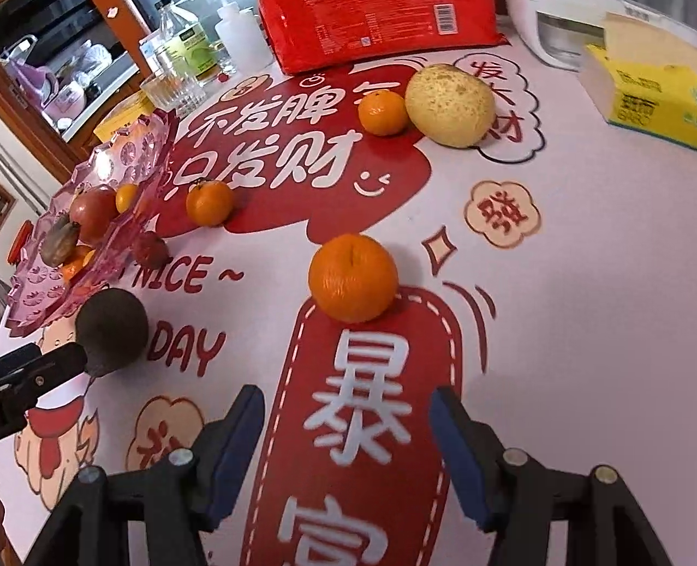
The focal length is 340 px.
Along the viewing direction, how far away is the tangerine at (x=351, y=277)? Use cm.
15.6 cm
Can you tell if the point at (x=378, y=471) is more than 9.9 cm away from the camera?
Yep
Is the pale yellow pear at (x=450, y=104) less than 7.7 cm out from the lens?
Nope
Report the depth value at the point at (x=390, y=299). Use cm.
16.4 cm
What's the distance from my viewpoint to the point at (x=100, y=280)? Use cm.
21.0 cm
